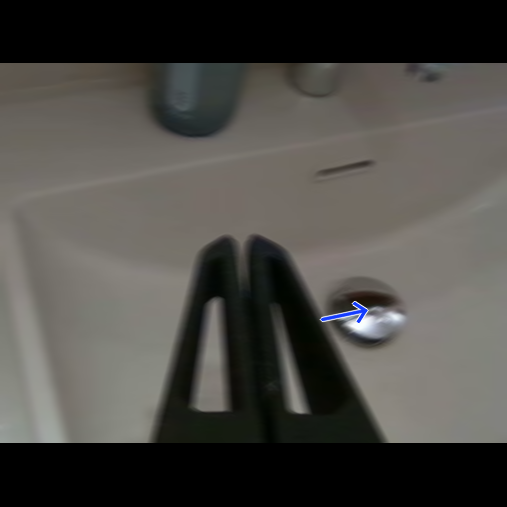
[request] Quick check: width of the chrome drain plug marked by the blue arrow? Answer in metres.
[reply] approximately 0.067 m
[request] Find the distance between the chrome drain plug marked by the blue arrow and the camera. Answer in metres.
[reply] approximately 0.481 m
